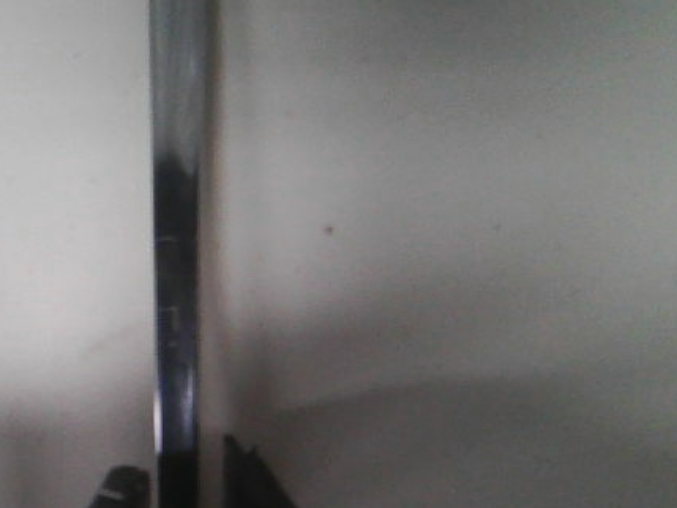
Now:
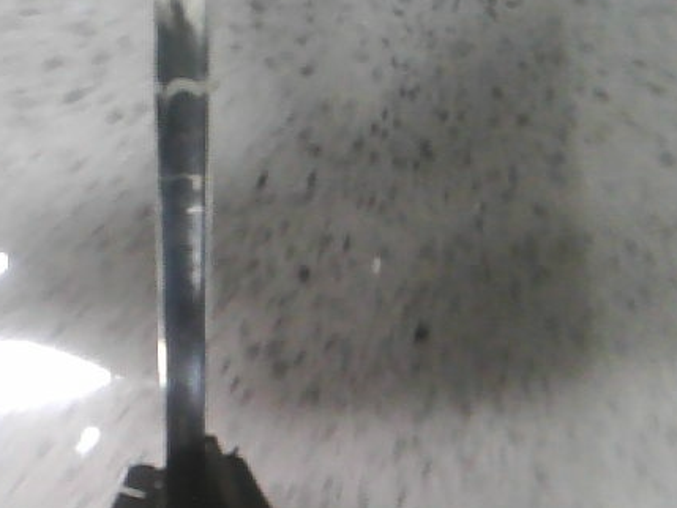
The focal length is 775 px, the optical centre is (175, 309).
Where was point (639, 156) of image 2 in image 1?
out of view
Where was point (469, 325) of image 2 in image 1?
out of view
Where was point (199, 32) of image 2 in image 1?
moved
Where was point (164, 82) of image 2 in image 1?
moved
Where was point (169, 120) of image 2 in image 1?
moved
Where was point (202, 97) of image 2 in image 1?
moved
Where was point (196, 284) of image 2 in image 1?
moved
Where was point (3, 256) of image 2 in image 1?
out of view
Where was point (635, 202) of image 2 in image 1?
out of view
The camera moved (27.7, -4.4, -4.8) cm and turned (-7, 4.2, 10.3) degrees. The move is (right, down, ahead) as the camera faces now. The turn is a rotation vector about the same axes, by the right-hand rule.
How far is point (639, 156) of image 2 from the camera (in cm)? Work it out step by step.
Same point in image 1: out of view, so can't triangulate
Depth by eye ≈ 15.0 cm
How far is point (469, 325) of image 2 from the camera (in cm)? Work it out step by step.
Same point in image 1: out of view, so can't triangulate
Depth by eye ≈ 15.9 cm
